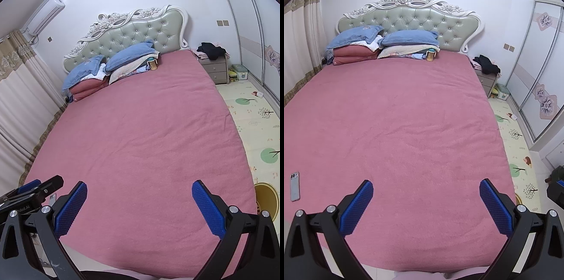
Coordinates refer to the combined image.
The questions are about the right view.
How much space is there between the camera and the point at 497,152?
59.2 centimetres

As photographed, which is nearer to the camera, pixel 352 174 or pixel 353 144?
pixel 352 174

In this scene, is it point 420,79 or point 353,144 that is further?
point 420,79

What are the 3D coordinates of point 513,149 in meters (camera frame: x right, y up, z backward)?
(0.998, -0.102, -1.240)

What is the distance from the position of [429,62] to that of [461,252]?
1.435 meters

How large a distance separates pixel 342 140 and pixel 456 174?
541 mm

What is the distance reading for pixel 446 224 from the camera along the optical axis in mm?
387

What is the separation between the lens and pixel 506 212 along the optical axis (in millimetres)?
65

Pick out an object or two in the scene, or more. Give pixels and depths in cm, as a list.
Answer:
- bed [403,129]: 62.3 cm

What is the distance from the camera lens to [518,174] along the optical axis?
106.4 centimetres

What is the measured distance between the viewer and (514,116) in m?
1.561

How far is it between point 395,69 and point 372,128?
67.8 centimetres

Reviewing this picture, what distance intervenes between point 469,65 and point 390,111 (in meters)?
1.123

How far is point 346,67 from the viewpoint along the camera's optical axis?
1.086 metres

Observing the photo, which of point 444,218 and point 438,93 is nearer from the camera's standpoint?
point 444,218

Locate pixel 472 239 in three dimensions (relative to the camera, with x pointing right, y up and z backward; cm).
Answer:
(17.3, -35.0, -34.9)

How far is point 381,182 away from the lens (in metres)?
0.462

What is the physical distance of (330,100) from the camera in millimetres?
740
